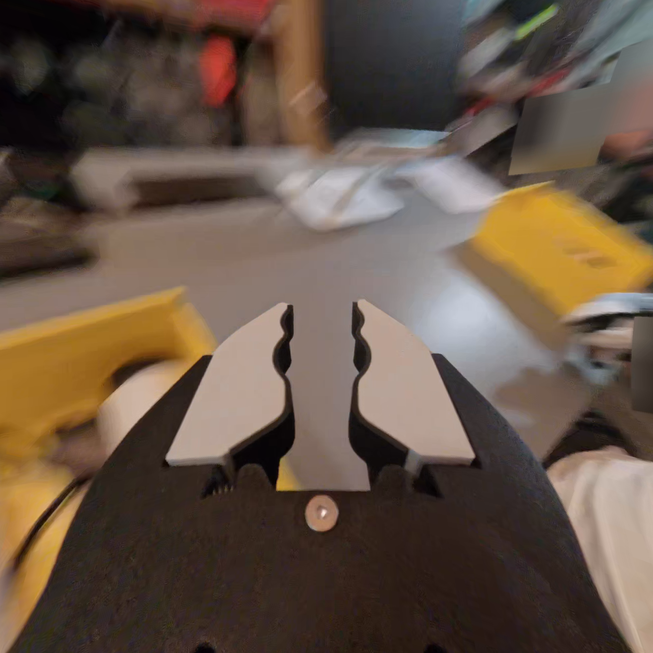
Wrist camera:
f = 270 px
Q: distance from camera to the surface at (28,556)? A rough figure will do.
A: Around 20 centimetres
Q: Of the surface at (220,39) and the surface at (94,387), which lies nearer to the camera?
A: The surface at (94,387)
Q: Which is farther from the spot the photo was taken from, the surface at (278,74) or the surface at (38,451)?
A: The surface at (278,74)
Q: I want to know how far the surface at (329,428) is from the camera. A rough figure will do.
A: Around 30 centimetres
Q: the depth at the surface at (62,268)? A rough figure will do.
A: Around 33 centimetres
